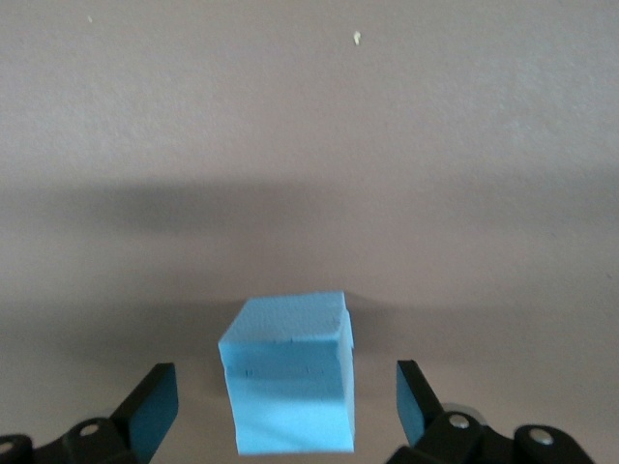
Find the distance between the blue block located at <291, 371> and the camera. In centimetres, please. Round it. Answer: 16 cm.
